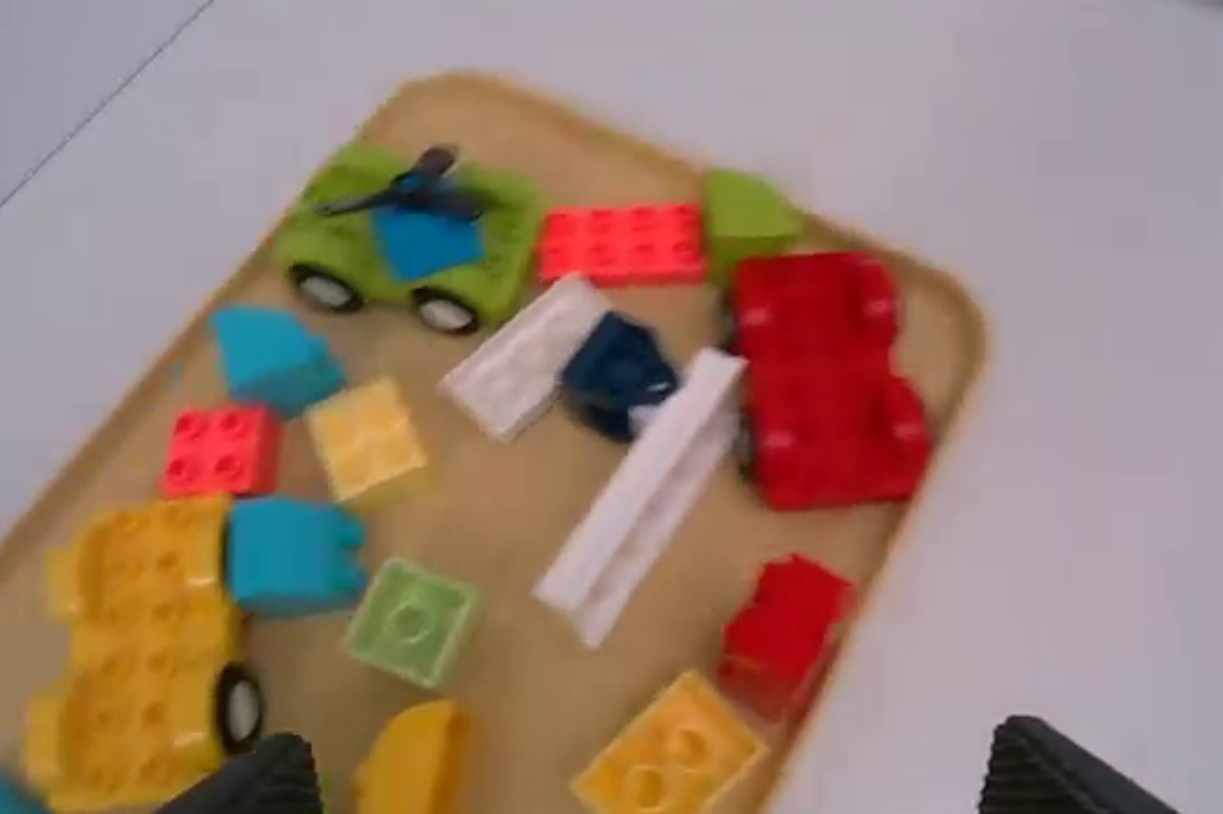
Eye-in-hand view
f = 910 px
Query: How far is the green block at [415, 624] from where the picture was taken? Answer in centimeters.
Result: Close to 28.7 cm.
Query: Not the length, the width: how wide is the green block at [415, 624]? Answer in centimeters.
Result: 3.6 cm, roughly.
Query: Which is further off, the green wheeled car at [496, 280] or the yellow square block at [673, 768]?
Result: The green wheeled car, by depth.
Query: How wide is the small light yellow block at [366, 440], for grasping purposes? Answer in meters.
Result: Around 0.034 m, I'd say.
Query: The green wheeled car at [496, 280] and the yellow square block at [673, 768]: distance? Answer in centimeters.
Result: It comes to 18.3 cm.
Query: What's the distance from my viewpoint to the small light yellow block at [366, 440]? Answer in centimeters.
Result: Its depth is about 31.4 cm.
